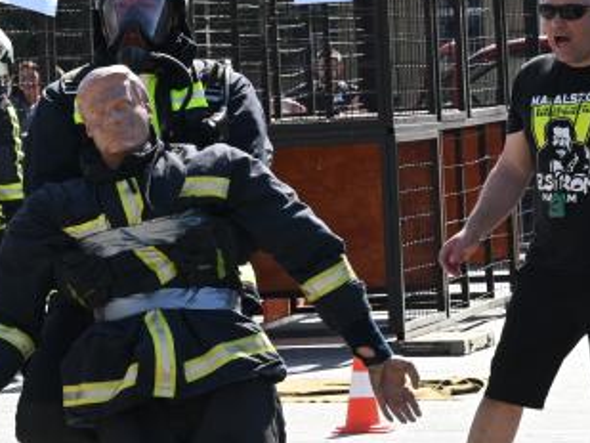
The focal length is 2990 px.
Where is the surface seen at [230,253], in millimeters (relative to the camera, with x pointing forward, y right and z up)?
(7786, -169, -82)

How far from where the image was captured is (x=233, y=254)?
7.79 m

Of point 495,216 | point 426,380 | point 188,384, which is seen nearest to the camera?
point 188,384

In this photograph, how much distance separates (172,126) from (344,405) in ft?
21.0

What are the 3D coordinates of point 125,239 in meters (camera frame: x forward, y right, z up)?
(7.71, -0.44, -0.05)

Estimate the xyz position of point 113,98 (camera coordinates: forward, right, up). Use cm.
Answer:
(771, -47, 32)

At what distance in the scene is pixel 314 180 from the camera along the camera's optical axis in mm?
17349

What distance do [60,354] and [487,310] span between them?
11.0 meters

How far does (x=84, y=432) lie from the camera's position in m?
7.90

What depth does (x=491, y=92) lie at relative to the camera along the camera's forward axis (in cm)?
1948

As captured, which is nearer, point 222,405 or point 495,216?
point 222,405

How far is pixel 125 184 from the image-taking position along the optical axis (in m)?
7.75

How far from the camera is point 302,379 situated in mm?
15591

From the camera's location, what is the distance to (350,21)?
17096 millimetres

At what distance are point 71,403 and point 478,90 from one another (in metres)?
11.7

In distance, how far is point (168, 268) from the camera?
7723mm

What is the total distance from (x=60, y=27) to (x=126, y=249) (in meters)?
10.8

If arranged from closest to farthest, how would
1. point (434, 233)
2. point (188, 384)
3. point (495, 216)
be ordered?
point (188, 384) → point (495, 216) → point (434, 233)

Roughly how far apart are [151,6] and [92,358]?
1016 mm

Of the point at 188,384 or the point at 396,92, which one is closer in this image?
the point at 188,384

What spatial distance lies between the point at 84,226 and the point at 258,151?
0.69 m

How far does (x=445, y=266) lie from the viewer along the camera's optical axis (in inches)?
370

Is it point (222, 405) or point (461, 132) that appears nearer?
point (222, 405)
